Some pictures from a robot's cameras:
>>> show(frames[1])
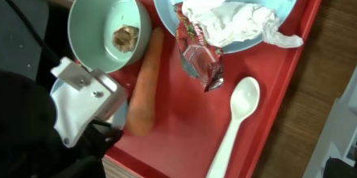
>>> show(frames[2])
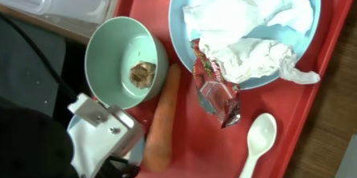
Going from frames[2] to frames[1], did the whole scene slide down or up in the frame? up
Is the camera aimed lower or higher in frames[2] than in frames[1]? higher
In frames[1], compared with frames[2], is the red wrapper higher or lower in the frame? higher
